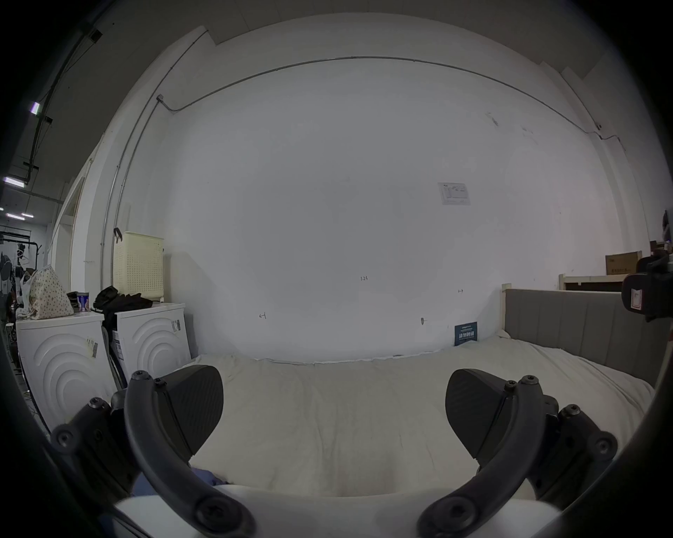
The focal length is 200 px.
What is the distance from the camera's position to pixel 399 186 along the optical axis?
3.781 ft

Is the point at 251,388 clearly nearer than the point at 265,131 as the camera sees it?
Yes

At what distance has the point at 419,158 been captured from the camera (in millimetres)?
1151

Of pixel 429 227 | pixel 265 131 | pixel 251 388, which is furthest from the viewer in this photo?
pixel 265 131

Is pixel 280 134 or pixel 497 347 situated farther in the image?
pixel 280 134

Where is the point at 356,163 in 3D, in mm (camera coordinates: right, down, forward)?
(128, -693, 1178)

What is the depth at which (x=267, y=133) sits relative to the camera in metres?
1.238

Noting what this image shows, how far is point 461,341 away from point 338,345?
78.5 cm

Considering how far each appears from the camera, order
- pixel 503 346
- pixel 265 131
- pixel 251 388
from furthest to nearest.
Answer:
pixel 265 131 → pixel 503 346 → pixel 251 388

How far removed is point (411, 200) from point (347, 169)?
453 millimetres

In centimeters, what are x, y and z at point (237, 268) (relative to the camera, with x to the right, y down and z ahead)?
(-65.4, -1.1, 121.1)

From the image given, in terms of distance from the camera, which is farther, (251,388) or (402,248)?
(402,248)

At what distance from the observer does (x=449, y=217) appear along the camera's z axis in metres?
1.120

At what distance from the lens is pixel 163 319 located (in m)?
0.905

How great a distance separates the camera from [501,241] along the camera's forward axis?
42.40 inches

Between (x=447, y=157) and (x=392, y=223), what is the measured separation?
2.280ft

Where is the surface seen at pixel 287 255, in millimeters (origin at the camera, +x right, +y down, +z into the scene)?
(-302, -87, 1185)

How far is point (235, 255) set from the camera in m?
1.216

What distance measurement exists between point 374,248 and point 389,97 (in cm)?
129.7

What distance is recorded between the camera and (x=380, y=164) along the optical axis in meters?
1.167

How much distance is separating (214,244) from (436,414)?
5.062 ft

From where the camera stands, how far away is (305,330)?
3.782 feet

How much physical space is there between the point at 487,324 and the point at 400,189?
1.068 metres
